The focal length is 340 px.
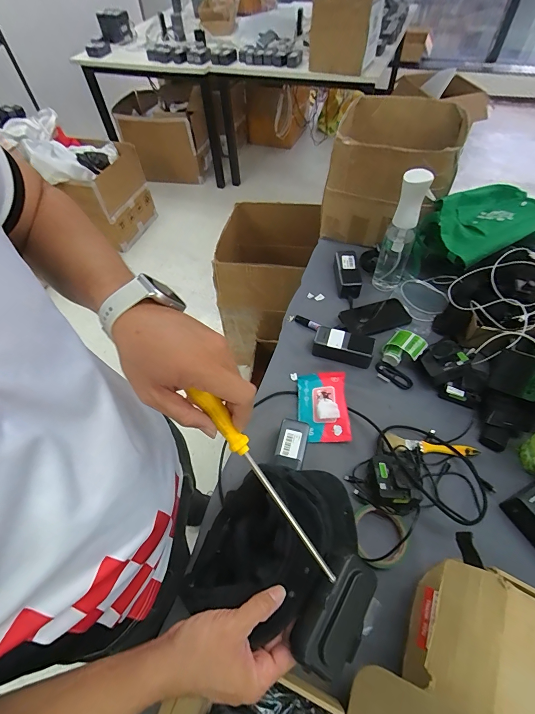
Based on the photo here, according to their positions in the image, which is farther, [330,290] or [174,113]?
[174,113]

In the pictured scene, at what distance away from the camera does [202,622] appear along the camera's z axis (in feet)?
0.990

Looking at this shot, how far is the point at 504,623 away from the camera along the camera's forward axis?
0.352 meters

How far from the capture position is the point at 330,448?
25.07 inches

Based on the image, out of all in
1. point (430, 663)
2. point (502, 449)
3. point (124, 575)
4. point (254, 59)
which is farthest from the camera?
point (254, 59)

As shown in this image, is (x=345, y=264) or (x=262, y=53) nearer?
(x=345, y=264)

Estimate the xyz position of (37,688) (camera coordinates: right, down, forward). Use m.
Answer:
(-0.196, 0.283, 0.270)

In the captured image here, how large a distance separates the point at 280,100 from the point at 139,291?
2654 mm

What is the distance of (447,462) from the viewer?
2.006ft

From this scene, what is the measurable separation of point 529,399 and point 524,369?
56 mm

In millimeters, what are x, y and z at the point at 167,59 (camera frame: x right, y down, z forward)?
(-603, -1791, 2092)

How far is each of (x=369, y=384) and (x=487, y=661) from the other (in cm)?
45.8

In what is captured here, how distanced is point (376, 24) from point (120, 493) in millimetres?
2200

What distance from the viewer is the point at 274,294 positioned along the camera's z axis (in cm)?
122.9

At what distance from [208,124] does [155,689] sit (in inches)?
109.47

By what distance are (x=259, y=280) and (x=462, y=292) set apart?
0.651 metres

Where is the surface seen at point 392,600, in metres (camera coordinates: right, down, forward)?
(0.192, 0.373, 0.502)

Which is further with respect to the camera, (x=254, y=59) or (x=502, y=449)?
(x=254, y=59)

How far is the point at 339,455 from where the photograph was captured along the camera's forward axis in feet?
2.051

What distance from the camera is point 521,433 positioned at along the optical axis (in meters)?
0.629

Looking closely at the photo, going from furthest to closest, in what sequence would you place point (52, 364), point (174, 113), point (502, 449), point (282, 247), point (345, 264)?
point (174, 113) > point (282, 247) > point (345, 264) > point (502, 449) > point (52, 364)

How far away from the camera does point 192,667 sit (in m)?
0.279

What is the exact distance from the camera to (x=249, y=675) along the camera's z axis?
0.284 m
